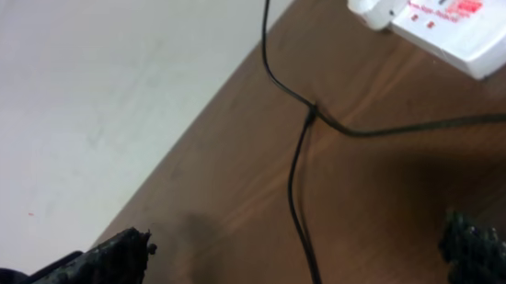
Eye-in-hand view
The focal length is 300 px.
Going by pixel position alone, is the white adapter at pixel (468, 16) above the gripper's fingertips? yes
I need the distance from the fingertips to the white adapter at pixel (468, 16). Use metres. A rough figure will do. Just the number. 0.23
